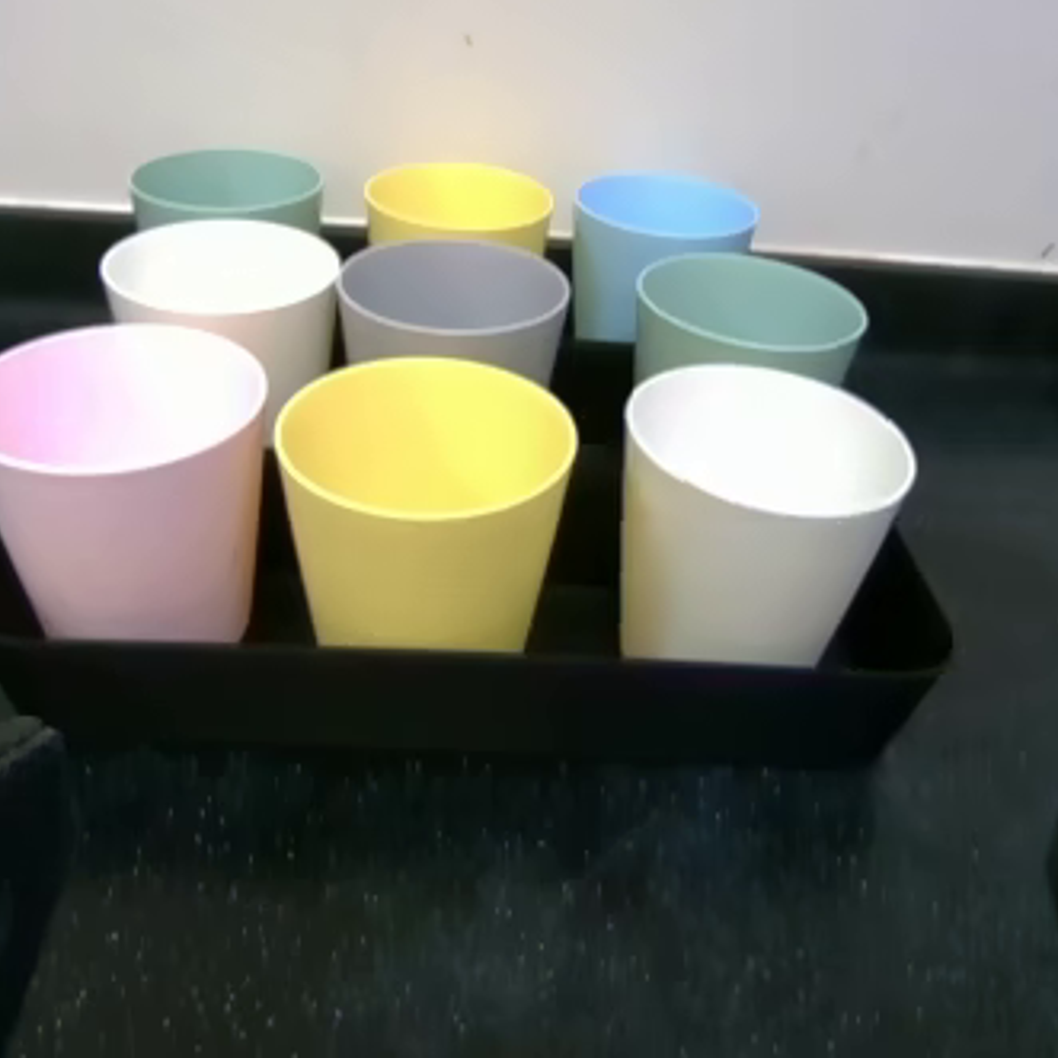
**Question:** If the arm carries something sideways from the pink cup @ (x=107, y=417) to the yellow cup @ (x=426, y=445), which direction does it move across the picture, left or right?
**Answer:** right

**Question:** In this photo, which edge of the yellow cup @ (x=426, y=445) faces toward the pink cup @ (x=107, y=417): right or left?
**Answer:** left

